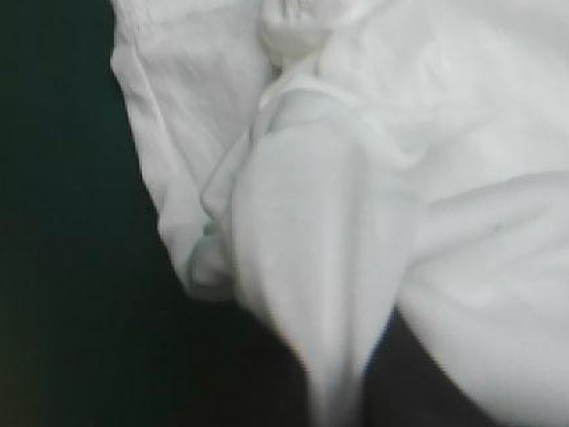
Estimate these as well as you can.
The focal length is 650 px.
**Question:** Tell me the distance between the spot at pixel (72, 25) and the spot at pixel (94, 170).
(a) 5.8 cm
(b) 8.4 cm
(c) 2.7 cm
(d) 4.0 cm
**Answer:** (a)

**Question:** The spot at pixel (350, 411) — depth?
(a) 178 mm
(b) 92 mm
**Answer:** (b)

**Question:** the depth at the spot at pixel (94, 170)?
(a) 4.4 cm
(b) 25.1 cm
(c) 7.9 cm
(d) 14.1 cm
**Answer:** (b)

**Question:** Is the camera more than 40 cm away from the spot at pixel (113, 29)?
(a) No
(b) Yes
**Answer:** (a)

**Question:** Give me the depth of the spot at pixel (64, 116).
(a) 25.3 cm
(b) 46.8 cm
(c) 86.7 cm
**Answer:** (a)

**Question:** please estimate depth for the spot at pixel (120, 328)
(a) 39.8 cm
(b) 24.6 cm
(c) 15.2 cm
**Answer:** (b)

